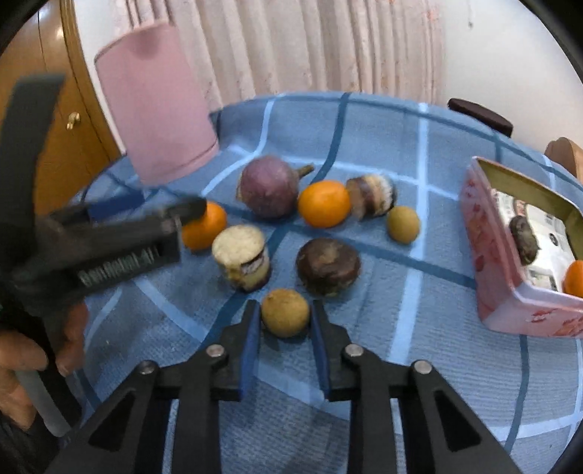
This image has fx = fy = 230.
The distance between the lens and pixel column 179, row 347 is 12.0 centimeters.
